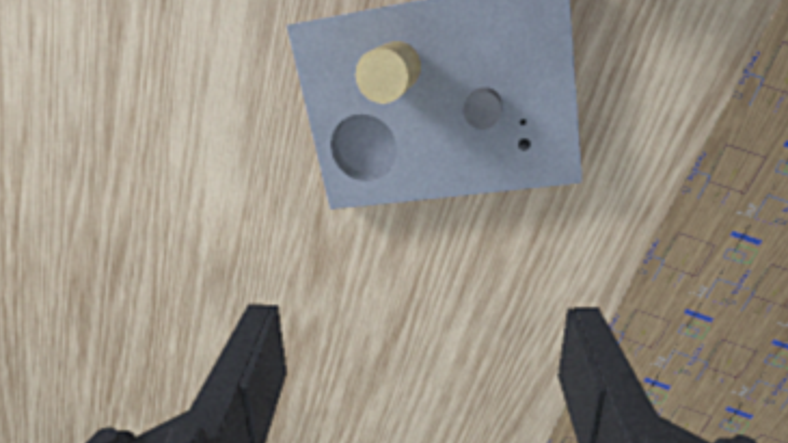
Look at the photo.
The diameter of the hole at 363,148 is 4.9 cm.
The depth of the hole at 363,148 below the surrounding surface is 1.6 cm.
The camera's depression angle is 65 degrees.
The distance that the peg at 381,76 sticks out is 4.7 cm.
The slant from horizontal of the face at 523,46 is 0 degrees.
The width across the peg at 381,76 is 3.2 cm.
